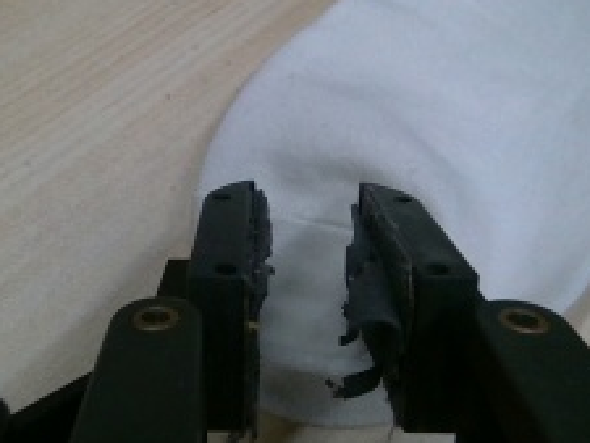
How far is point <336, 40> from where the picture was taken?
Around 13.1 cm.
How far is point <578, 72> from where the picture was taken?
Around 14.3 cm.
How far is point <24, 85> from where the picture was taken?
Around 12.4 cm.
